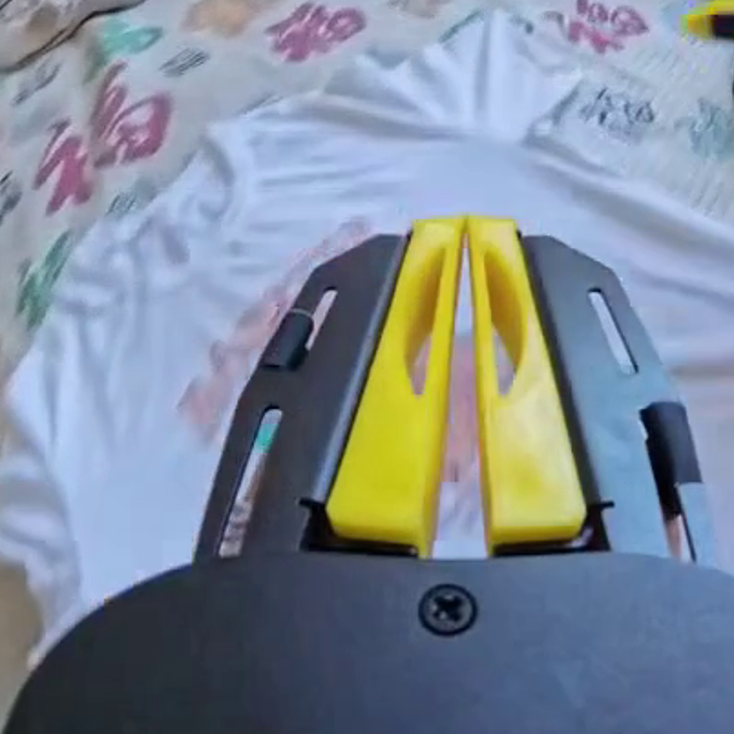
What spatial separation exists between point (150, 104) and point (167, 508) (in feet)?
1.481

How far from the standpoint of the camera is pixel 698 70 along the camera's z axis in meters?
0.382

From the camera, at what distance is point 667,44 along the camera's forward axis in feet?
1.315

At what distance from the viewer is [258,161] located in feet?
1.481

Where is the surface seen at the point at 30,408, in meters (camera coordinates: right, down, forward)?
(-0.310, 0.057, 0.435)

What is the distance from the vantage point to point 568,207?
36.6 cm

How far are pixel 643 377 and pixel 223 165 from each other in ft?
1.520

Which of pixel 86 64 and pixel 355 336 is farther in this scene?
pixel 86 64

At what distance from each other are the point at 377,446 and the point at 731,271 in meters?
0.371

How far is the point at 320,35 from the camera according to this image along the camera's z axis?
0.516m

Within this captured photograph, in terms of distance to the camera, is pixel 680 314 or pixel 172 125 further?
pixel 172 125

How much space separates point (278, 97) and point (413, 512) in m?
0.521

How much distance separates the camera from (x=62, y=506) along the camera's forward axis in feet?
1.288

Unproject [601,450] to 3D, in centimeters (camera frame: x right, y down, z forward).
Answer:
(3.3, 1.4, 7.0)

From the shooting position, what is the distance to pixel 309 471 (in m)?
0.075

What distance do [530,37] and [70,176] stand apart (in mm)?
556

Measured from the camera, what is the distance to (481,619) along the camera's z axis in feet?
0.176

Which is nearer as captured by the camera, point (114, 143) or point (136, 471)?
point (136, 471)

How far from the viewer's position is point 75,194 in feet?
1.694

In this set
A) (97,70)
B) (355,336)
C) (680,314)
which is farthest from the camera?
(97,70)

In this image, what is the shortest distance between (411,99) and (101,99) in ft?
1.376

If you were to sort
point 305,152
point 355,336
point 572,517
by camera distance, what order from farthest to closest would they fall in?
point 305,152 → point 355,336 → point 572,517

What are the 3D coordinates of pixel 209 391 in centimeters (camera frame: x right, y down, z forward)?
(-11.9, 2.2, 39.0)
